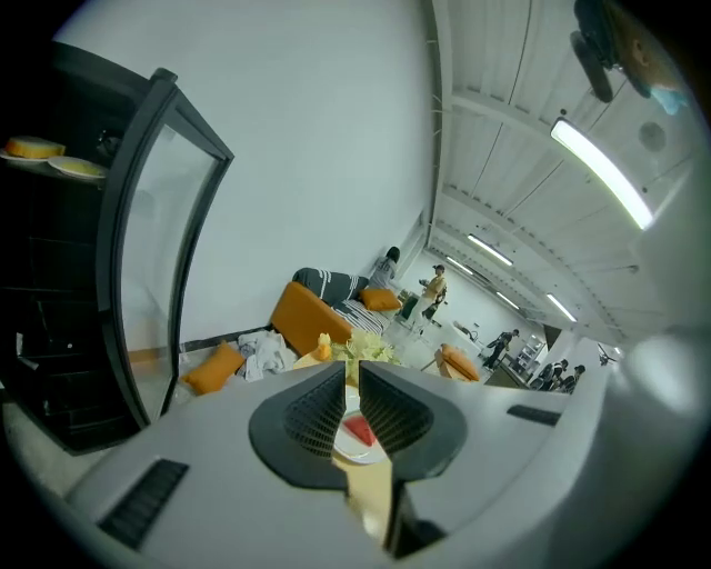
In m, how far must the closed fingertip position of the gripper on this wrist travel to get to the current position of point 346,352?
0.256

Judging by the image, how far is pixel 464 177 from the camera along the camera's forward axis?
7.064 ft

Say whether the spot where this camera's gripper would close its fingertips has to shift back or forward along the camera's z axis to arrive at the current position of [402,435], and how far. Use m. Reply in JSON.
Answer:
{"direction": "back", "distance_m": 0.045}

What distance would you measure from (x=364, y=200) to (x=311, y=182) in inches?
23.84

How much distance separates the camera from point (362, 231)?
1.583m

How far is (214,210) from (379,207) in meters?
1.394

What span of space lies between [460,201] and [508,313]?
417.7 cm

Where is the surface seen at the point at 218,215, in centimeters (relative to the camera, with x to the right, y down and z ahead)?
(-52.1, -25.5, 51.6)

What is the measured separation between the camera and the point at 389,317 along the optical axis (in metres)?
2.215

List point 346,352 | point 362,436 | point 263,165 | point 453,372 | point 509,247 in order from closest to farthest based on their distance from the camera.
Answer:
point 362,436
point 346,352
point 263,165
point 453,372
point 509,247

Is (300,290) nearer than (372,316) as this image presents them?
Yes

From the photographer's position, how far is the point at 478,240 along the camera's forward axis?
3171 millimetres

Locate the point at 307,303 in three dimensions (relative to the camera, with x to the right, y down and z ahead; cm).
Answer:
(-31.0, 14.8, 107.8)

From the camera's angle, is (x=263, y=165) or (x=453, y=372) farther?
(x=453, y=372)

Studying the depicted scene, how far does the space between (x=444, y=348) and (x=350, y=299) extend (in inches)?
51.79

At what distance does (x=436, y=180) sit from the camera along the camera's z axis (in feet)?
8.299

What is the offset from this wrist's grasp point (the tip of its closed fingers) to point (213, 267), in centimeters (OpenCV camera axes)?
(-62.8, -11.6, 50.6)

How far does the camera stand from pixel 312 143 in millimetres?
648

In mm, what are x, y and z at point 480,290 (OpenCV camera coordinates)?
(3956, 287, 4555)

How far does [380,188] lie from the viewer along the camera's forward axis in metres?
1.372

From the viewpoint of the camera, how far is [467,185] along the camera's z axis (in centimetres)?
229.4

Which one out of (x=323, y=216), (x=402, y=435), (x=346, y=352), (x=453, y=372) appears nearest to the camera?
(x=402, y=435)

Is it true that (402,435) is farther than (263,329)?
No

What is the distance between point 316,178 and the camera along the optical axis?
0.801m

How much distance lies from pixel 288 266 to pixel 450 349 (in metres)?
1.988

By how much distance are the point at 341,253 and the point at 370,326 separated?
0.746m

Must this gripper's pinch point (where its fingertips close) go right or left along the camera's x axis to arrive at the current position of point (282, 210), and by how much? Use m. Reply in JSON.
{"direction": "left", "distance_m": 0.364}
